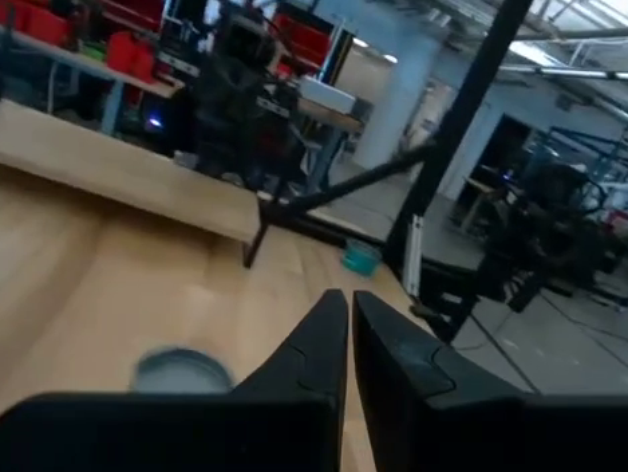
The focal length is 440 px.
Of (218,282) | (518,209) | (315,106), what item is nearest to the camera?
(218,282)

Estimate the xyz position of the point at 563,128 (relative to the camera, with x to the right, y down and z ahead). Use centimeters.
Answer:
(235.3, -101.8, 407.5)

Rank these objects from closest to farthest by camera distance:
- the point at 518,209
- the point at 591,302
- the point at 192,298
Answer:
the point at 192,298 → the point at 518,209 → the point at 591,302

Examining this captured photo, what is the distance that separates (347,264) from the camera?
0.735m

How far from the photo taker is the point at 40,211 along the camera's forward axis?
1.595 feet

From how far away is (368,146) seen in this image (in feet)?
14.435

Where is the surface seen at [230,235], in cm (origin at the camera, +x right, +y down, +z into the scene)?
(-10.6, -0.1, 55.4)

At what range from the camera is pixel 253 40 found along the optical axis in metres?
0.551

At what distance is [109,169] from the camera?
558 millimetres

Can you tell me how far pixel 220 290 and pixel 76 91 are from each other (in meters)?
2.995

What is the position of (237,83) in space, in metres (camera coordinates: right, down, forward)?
(-0.096, -0.190, 0.543)

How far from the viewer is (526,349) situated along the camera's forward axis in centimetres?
280.5

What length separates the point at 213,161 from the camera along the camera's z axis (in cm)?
71.5

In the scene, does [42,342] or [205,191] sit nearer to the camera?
[42,342]

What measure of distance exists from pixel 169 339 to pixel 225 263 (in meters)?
0.185

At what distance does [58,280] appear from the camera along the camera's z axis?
0.391 meters

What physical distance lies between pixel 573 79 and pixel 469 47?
0.994m

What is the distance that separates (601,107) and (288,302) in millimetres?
4604

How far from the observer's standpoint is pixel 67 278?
400mm

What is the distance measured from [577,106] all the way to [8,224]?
15.382 ft

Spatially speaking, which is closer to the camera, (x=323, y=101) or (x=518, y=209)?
(x=518, y=209)

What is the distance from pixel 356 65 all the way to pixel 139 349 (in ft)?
13.933

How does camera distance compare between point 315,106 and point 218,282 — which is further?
point 315,106
